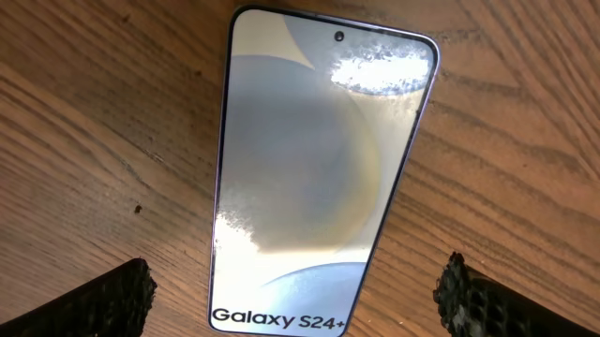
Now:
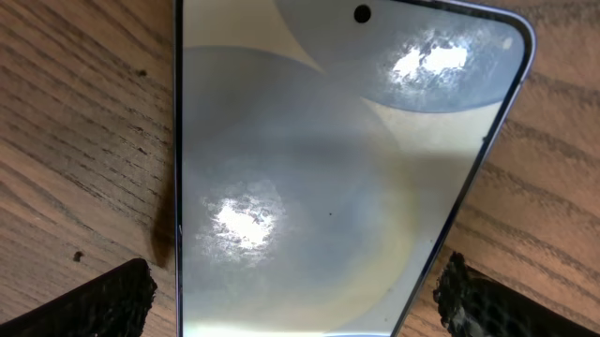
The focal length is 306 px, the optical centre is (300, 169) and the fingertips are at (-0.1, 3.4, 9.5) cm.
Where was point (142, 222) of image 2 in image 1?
[188, 181]
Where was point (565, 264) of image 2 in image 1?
[484, 205]
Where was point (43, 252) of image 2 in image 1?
[112, 206]
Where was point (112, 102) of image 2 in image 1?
[175, 93]
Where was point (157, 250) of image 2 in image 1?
[197, 203]
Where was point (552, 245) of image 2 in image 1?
[474, 191]
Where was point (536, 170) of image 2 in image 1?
[456, 136]
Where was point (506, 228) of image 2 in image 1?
[442, 178]
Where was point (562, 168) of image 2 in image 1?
[472, 134]
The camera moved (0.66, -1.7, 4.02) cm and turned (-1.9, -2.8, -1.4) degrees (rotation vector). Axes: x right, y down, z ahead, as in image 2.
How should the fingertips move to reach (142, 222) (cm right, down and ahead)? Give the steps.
Same point in image 1: (188, 181)
Lens distortion: small
With the camera's turn undone = (188, 181) rotated by (1.9, 2.8, 1.4) degrees = (205, 168)
Parallax in x = 205 - 142 = 63 px
Pixels from centre = 205 - 300 = -95 px
Depth = (focal length * move right - pixels from centre * move ahead) / parallax = (306 * 0.66 - (-95) * 4.02) / 63 = (201.96 - (-381.9)) / 63 = 583.86 / 63 = 9.3 cm
Right of the camera = (x - centre x) * depth / focal length = (142 - 300) * 9.3 / 306 = -4.8 cm
Down from the camera = (y - centre y) * depth / focal length = (222 - 169) * 9.3 / 306 = 1.6 cm
From the fingertips = (right, down, depth) - fingertips = (-4.8, 1.6, 9.3) - (-0.1, 3.4, 9.5) = (-4.7, -1.8, -0.2) cm
Between the fingers? maybe
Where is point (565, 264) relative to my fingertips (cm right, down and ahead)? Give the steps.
Same point in image 1: (484, 205)
Lens distortion: small
With the camera's turn undone = (484, 205) rotated by (1.9, 2.8, 1.4) degrees = (503, 201)
Parallax in y = 201 - 264 = -63 px
Pixels from centre = 201 - 169 = 32 px
Depth = (focal length * move down - pixels from centre * move ahead) / parallax = (306 * (-1.7) - 32 * 4.02) / (-63) = (-520.2 - 128.64) / (-63) = -648.84 / (-63) = 10.3 cm
Right of the camera ~ 9.1 cm
Down from the camera ~ 3.3 cm
From the fingertips = (right, down, depth) - fingertips = (9.1, 3.3, 10.3) - (-0.1, 3.4, 9.5) = (9.2, -0.1, 0.8) cm
Between the fingers? no
